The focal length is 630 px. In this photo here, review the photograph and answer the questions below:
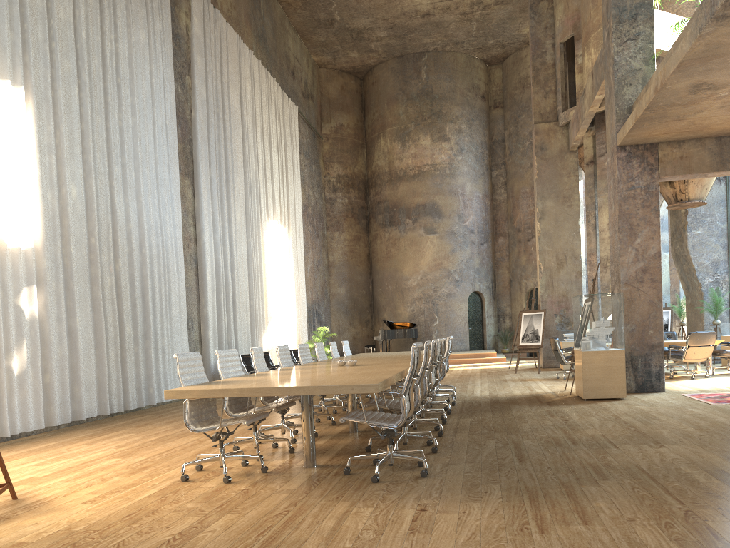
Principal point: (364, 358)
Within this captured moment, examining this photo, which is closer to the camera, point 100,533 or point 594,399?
point 100,533

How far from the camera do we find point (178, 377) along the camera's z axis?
5004 millimetres

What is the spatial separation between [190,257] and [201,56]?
439cm

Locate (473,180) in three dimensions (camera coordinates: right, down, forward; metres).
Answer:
(4.12, -6.79, 23.92)

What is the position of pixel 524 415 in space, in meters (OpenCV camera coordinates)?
(2.01, 0.72, 7.90)

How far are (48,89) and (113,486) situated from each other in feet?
20.6

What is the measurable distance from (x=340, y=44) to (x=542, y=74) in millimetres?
8951

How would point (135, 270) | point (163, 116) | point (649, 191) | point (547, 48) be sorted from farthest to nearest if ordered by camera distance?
point (547, 48), point (163, 116), point (135, 270), point (649, 191)

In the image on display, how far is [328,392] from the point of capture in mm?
4377

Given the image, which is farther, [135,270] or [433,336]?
[433,336]

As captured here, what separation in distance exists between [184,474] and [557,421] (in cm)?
426

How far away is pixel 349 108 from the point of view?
24987 mm

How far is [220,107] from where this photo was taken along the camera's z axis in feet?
46.6

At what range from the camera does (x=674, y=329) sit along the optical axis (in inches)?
777

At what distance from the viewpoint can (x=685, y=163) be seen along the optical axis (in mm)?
9565

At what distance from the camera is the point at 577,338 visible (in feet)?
108

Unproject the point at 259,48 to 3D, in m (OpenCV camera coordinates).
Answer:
(-2.96, -8.67, 17.53)

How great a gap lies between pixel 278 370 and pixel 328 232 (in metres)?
18.5

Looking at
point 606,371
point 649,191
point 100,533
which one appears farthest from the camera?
point 649,191

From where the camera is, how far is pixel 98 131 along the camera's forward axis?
31.6 ft

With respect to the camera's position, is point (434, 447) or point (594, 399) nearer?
point (434, 447)

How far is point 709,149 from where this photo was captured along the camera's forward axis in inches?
374

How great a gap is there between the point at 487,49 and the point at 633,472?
22683 millimetres
